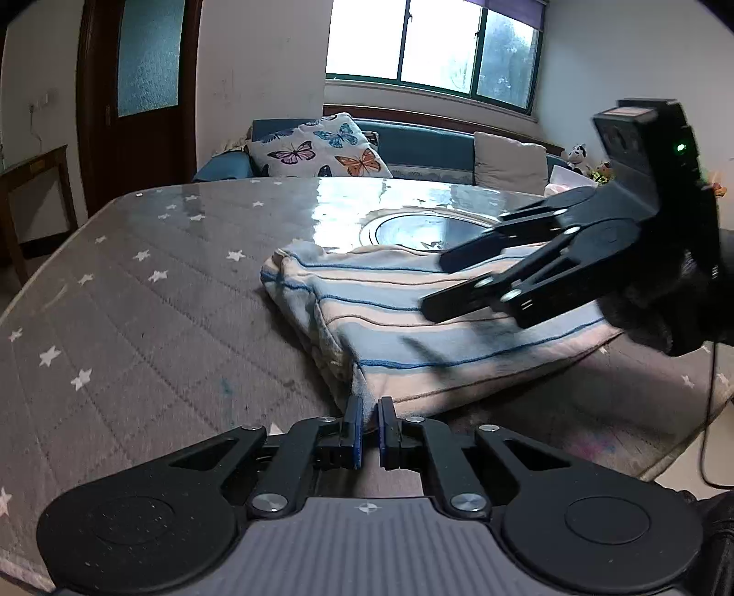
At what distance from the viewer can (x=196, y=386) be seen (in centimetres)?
19.9

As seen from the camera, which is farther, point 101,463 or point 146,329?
point 146,329

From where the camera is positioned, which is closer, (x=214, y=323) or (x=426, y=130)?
(x=214, y=323)

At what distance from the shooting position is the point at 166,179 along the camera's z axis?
70.71 inches

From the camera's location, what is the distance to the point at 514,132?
250.2 centimetres

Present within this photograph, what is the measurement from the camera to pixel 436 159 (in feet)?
6.326

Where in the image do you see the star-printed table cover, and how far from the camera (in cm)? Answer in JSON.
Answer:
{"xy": [136, 298], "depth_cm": 26.7}

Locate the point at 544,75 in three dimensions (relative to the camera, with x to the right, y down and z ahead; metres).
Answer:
(1.624, -2.298, 2.228)

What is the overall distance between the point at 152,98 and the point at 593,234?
260.7 cm

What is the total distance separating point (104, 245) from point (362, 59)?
103.92 inches

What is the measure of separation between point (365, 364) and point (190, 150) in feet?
6.893

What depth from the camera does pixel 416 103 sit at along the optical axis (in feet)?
7.437

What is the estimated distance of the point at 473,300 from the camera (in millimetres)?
198

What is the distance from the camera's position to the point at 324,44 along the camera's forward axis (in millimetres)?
1482

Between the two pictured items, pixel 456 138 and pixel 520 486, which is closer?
pixel 520 486

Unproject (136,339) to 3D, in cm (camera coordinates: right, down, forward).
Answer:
(-18.5, 1.4, 22.4)

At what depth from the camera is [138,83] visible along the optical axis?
1480 mm

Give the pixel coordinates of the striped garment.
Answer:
(413, 321)

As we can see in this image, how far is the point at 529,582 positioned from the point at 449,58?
3.204m
